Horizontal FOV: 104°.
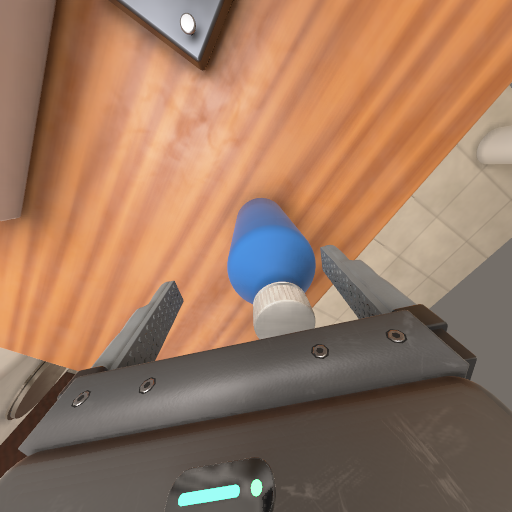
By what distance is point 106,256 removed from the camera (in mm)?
348

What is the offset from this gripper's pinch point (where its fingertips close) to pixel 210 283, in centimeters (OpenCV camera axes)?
(-8.1, 3.8, 22.6)

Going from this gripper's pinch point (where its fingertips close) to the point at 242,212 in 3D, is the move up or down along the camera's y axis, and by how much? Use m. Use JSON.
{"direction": "up", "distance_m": 0.072}

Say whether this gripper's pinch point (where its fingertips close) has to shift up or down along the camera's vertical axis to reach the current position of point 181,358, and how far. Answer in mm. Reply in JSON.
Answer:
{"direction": "down", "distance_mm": 18}

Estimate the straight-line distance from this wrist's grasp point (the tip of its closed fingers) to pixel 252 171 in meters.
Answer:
0.21

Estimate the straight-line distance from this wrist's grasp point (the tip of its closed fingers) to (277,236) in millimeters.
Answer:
37

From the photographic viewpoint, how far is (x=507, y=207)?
1.25 meters

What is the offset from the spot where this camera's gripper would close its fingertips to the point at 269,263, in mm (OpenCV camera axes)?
(15, -9, -9)

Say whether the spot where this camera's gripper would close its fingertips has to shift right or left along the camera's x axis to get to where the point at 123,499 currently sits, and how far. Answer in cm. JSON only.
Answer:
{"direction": "left", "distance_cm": 1.9}

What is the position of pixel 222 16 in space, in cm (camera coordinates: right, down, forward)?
(-3.7, -26.4, 21.9)

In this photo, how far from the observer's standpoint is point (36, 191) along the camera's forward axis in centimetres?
30.1

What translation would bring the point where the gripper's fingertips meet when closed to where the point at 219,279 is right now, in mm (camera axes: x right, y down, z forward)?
(-63, 30, 223)

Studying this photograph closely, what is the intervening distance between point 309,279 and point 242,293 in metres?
0.06

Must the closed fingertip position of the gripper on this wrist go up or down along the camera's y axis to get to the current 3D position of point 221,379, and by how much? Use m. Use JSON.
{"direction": "down", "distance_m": 0.019}

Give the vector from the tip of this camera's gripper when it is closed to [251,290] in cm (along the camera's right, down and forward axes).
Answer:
(0.2, 1.1, -0.5)

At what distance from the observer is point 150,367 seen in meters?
0.06

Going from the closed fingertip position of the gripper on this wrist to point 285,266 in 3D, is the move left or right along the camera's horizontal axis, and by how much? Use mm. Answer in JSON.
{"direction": "right", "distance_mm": 26}

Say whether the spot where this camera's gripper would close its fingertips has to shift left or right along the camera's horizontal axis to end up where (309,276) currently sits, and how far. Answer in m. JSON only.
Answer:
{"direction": "right", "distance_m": 0.049}

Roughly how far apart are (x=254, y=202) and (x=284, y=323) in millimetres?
203
